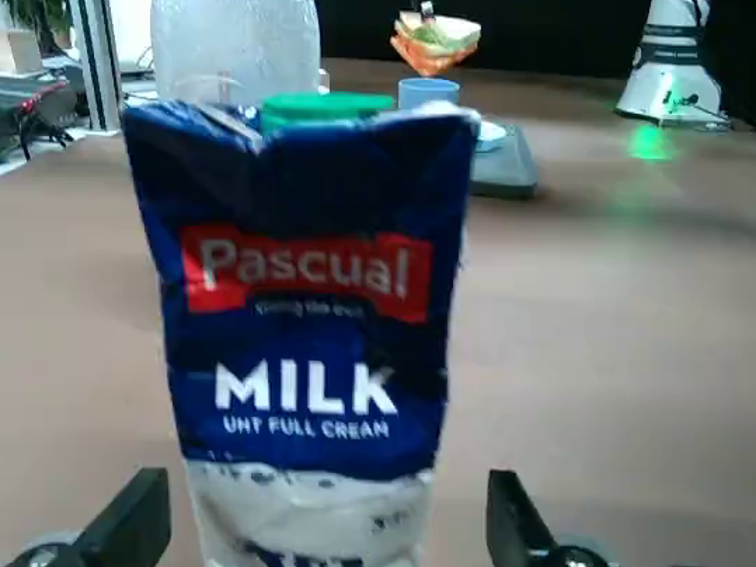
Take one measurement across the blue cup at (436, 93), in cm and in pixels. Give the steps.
Real size ≈ 7.5 cm
Opposite edges: (399, 93), (459, 93)
Apparent size = 459 - 399 = 60 px
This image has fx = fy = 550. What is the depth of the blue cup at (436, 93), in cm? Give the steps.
Distance = focal length · real size / apparent size = 550 · 7.5 / 60 = 68.8 cm
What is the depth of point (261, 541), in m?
0.142
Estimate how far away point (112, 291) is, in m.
0.433
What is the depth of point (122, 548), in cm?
11.3
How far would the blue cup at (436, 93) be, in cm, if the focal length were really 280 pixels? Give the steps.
Distance = focal length · real size / apparent size = 280 · 7.5 / 60 = 35.0 cm
